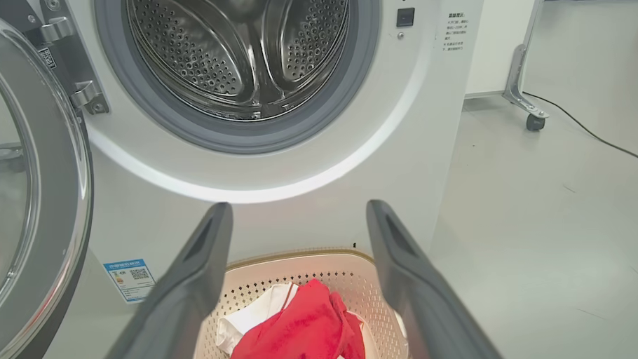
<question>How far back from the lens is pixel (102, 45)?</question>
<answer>About 0.346 m from the camera.</answer>
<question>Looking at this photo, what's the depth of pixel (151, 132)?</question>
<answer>0.420 m or so.</answer>
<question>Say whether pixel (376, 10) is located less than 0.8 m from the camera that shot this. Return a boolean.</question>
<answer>True</answer>
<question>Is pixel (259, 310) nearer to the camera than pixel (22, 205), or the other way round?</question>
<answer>Pixel (22, 205), it seems.</answer>
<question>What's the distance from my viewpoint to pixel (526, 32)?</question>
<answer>Roughly 1.026 m from the viewpoint.</answer>
